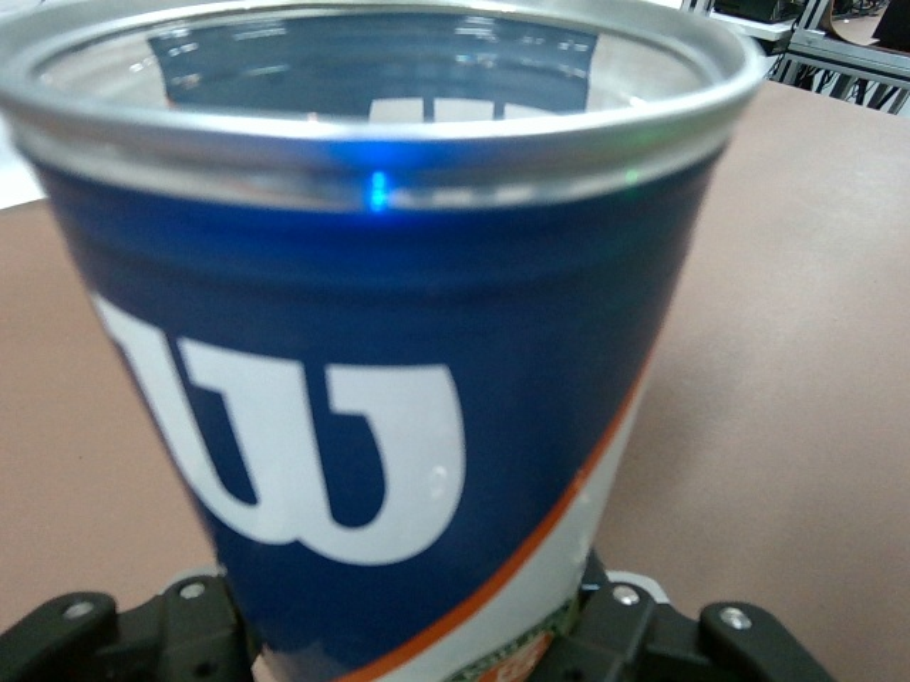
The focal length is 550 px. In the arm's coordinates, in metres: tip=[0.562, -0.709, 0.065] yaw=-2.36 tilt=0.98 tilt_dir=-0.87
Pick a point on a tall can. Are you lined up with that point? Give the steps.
Tall can: at (377, 235)
Where the gripper would land if lowered vertically: (415, 646)
Error right in the picture ≈ -0.010 m
Error up in the picture ≈ -0.038 m (as if seen from straight overhead; perspective puts the point's pixel above the landing spot)
Picture right, in the arm's axes = (cos(yaw), sin(yaw)) = (cos(-2.36), sin(-2.36)) = (-0.710, -0.704)
Picture up, in the arm's axes = (-sin(yaw), cos(yaw)) = (0.704, -0.710)
Move = error right * picture right + error up * picture up = -0.010 * (-0.710, -0.704) + (-0.038) * (0.704, -0.710) = (-0.020, 0.034) m
New position = tip + move = (0.562, -0.709) + (-0.020, 0.034) = (0.542, -0.675) m
Distance to move = sqrt((-0.020)^2 + 0.034^2) = 0.039 m
Lined up (within 0.02 m)? 0.039 >= 0.02, so no
